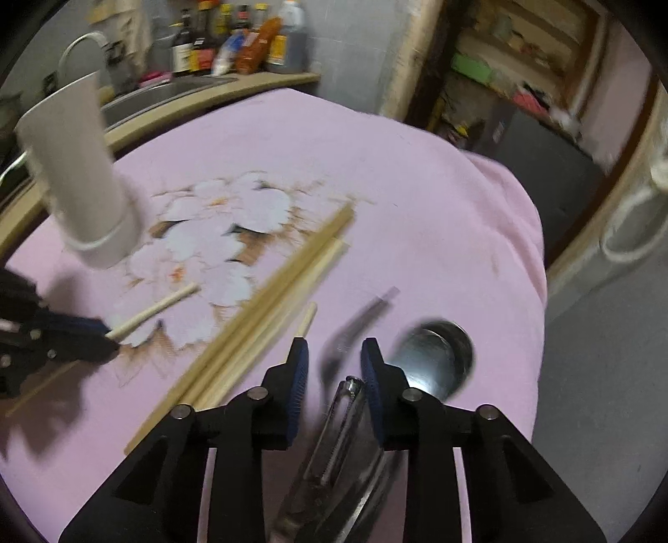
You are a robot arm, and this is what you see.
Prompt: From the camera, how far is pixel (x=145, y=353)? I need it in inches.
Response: About 4.4 inches from the camera.

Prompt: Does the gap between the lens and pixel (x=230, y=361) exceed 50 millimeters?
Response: yep

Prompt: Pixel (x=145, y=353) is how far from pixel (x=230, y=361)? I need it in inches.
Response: Estimated: 2.1 inches.

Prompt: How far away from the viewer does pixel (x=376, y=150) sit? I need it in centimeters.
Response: Maybe 26.7 centimeters.

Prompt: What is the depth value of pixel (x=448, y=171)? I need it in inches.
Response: Estimated at 10.3 inches.

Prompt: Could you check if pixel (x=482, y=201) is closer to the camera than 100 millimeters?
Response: nope

